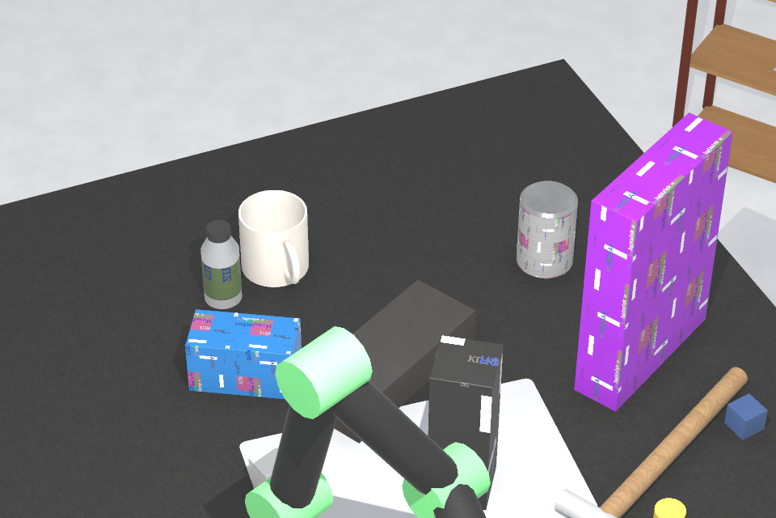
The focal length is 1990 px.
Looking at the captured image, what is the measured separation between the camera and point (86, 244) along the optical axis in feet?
8.65

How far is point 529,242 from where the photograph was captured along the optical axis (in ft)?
8.38

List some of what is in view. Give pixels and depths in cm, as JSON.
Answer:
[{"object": "can", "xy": [546, 229], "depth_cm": 252.8}]

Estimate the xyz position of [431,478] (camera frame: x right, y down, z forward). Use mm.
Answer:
(44, 225, 2043)

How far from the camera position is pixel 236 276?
2.52 m

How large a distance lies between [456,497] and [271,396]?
42.9 centimetres

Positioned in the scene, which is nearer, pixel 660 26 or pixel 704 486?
pixel 704 486

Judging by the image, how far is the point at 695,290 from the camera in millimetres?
2457

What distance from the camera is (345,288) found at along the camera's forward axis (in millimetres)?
2574

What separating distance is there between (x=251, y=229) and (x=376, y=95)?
5.046 feet

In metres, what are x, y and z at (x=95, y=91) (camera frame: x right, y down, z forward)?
(-0.592, -0.338, 4.033)

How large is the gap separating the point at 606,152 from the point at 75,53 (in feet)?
5.49

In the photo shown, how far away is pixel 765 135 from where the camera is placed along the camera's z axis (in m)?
3.92

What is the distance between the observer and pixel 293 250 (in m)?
2.51

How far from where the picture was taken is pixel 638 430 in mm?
2386

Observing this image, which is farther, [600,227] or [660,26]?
[660,26]

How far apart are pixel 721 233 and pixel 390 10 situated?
0.95 metres

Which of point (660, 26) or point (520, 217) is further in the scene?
point (660, 26)
